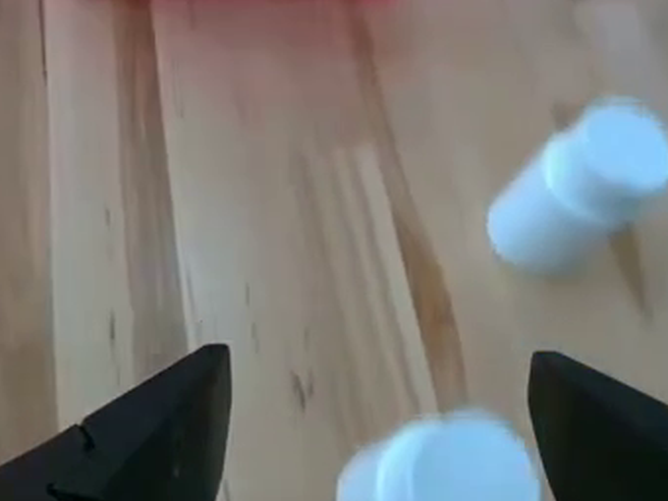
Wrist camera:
Along the gripper's own axes, the white-capped bottle near (x=596, y=175) is offset from the fingertips by 0.078 m to the right, 0.013 m up and 0.116 m forward.
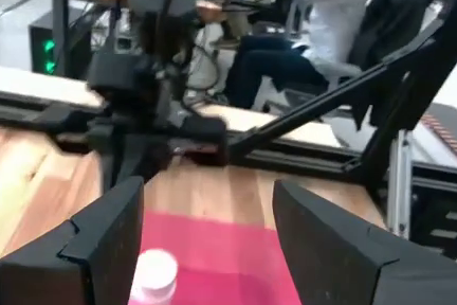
Along the gripper's own axes, the white cap near (x=157, y=263) is offset from the fingertips by 0.032 m to the left, 0.144 m down and 0.140 m forward.
